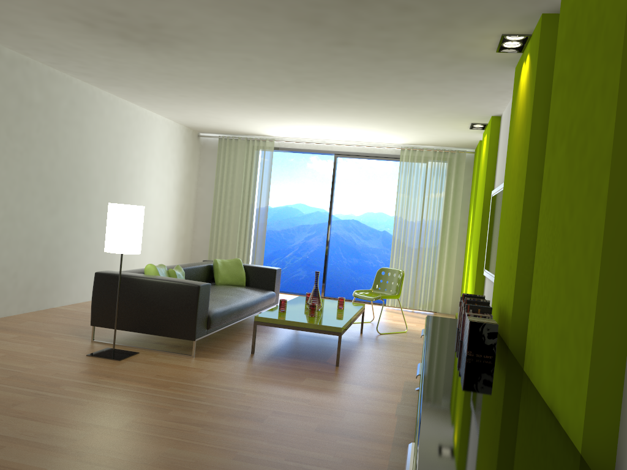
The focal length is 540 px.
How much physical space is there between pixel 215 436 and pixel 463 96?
402 centimetres

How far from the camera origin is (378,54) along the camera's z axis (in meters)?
4.38

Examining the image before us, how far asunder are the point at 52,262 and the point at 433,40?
472 centimetres

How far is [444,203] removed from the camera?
8545 millimetres

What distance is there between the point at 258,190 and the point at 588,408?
25.7ft

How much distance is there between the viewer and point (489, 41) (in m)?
3.87

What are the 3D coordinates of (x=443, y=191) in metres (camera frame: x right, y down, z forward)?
(2.05, -0.68, 8.59)

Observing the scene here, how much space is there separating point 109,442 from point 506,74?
4.03 m

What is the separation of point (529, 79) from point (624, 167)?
82.7 inches

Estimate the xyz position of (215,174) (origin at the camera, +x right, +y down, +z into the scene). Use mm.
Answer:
(-1723, -1068, 9521)

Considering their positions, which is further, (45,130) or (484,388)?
(45,130)

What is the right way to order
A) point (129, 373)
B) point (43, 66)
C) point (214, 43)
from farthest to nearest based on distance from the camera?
point (43, 66), point (214, 43), point (129, 373)

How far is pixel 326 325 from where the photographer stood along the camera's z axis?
15.8 feet

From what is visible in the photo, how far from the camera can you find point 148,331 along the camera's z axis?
15.4 feet

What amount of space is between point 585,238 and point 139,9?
337 centimetres

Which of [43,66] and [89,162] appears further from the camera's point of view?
[89,162]

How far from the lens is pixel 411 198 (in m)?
8.67

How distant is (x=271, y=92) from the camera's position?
19.7ft

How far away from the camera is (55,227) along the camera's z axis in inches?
240

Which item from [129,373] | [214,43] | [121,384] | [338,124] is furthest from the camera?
[338,124]

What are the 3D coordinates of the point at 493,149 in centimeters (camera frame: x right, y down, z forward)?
(204, -97, 614)

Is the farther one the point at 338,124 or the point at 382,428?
the point at 338,124

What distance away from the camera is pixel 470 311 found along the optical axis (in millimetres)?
3416
